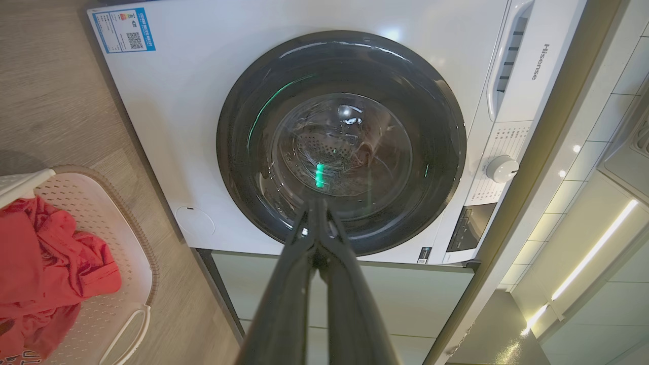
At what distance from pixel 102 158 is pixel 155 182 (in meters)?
0.156

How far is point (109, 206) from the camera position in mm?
378

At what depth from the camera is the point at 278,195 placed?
55.9 cm

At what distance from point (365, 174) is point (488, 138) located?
239 millimetres

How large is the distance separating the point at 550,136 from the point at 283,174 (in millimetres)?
519

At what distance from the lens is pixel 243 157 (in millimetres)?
499

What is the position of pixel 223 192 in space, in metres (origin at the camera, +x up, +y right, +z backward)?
(-0.041, -0.239, -0.595)

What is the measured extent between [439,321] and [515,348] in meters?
0.871

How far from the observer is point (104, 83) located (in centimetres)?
49.0

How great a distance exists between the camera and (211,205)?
2.052 ft

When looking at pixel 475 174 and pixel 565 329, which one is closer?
pixel 475 174

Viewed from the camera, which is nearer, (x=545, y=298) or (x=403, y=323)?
(x=403, y=323)

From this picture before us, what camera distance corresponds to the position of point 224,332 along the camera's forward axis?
3.453 ft

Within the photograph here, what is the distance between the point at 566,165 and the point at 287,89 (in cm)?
52.9

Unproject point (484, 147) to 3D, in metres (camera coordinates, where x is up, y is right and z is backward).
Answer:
(0.051, 0.301, -0.460)

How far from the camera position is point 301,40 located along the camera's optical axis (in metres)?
0.379

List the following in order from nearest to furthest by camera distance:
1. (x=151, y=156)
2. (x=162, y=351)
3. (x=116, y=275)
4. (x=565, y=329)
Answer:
(x=116, y=275) → (x=151, y=156) → (x=162, y=351) → (x=565, y=329)

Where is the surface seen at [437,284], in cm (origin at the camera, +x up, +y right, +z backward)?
(-32.0, 33.3, -71.9)

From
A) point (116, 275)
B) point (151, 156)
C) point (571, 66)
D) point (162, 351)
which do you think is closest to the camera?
point (571, 66)

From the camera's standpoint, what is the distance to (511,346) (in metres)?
1.264

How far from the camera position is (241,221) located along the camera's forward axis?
0.645 m

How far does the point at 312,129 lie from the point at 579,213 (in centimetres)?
128.3

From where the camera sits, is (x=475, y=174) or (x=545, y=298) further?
(x=545, y=298)
